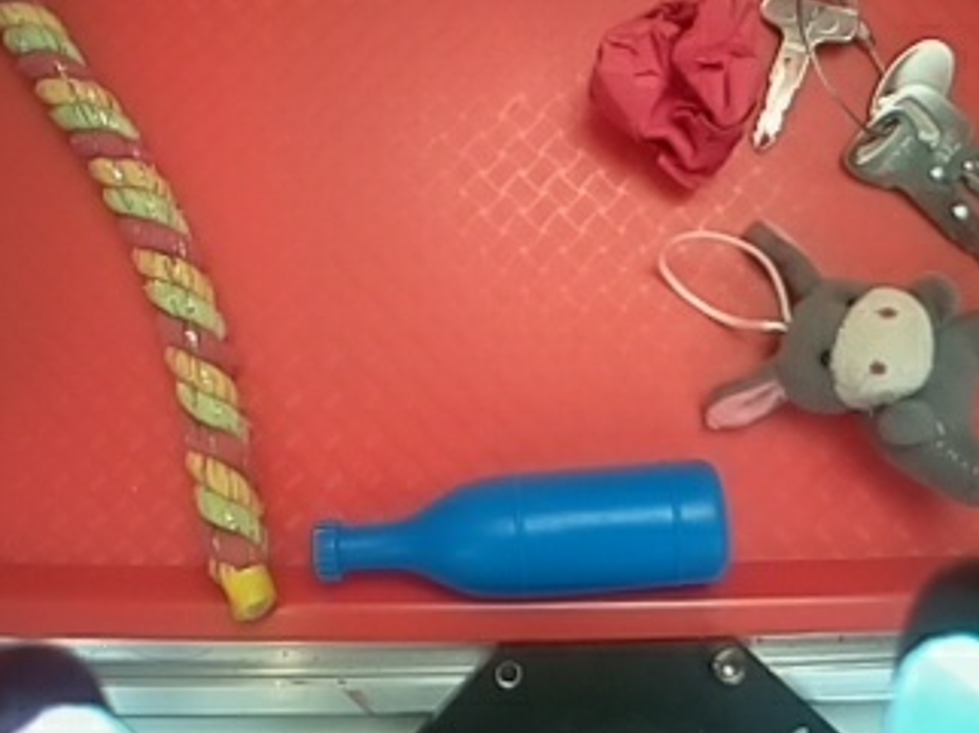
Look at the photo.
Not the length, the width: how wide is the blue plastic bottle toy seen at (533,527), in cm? 3.0
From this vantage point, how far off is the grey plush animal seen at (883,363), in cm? 26.6
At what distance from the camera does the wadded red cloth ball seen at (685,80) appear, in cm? 25.4
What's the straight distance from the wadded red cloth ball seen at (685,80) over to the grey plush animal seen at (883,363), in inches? 3.6
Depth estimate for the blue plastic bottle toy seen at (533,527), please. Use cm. 25.5
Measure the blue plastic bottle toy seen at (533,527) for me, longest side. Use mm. 108
